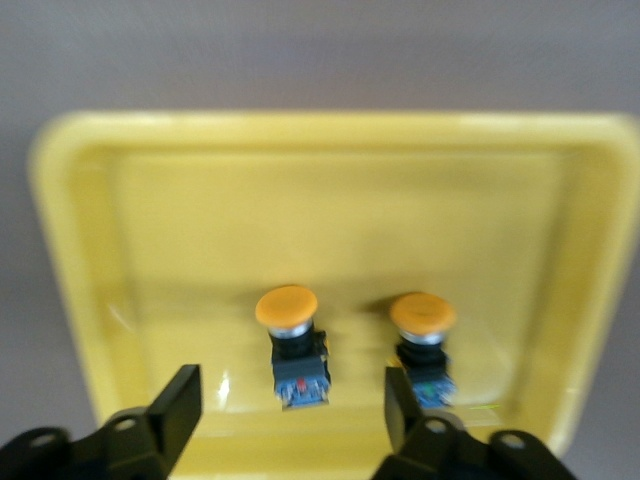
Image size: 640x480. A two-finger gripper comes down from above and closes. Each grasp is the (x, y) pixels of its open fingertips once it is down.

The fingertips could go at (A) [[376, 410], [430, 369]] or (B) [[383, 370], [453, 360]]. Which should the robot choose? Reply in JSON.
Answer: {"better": "B", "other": "finger_hits_object"}

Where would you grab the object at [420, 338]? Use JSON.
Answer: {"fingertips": [[377, 351], [457, 341]]}

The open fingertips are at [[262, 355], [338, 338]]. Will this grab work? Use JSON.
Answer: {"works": true}

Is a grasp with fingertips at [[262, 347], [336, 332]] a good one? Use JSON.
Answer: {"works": true}

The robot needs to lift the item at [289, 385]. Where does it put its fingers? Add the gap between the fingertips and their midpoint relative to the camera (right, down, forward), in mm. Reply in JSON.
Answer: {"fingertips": [[257, 347], [341, 332]], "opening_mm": 58, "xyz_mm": [-16, 67, 262]}

